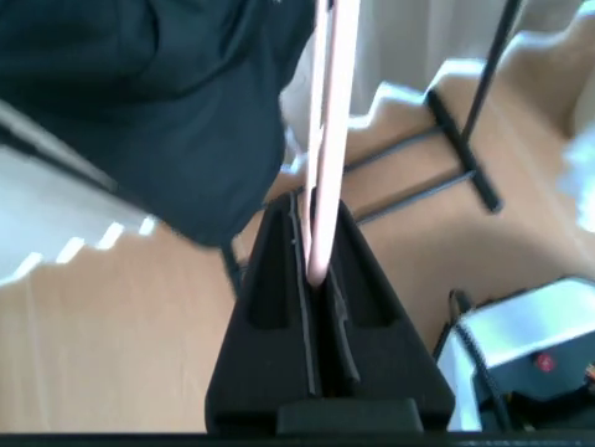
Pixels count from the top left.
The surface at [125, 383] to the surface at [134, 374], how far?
3.9 cm

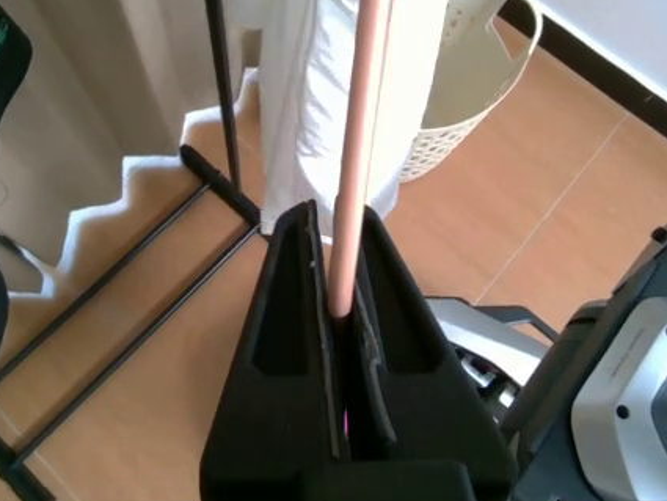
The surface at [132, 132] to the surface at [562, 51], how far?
127.4 cm

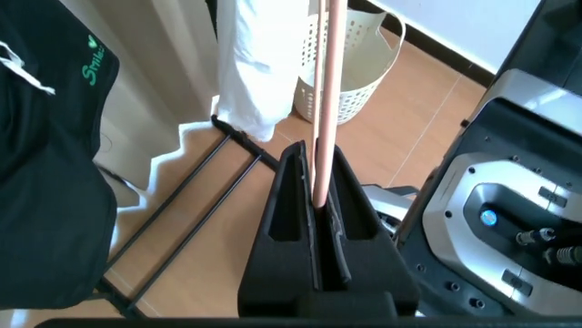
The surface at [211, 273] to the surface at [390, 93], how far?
118.3 cm

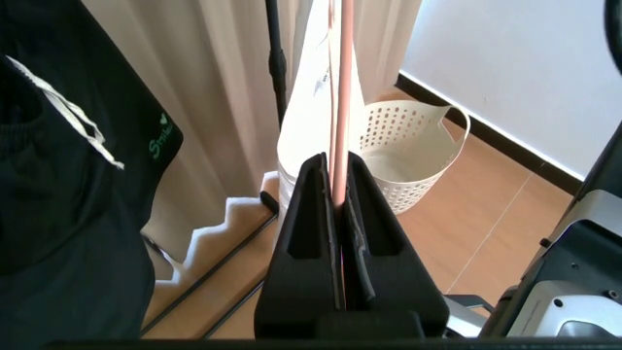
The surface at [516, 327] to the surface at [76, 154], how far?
55.8 cm

